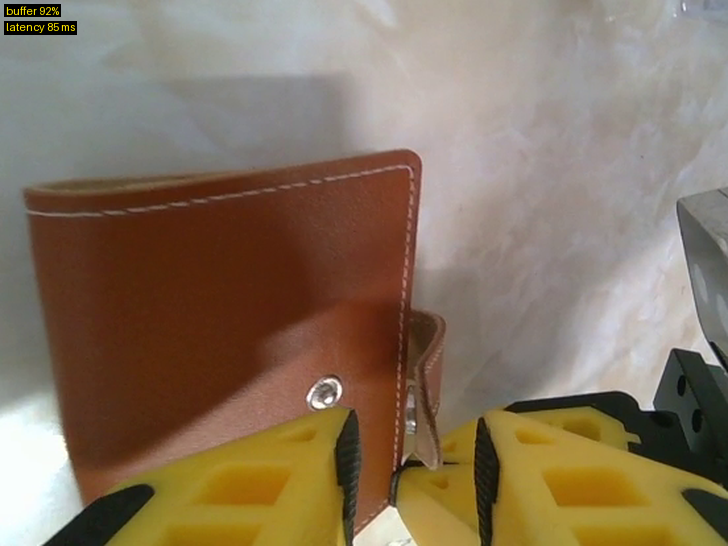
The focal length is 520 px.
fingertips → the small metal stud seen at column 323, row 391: 4.0 centimeters
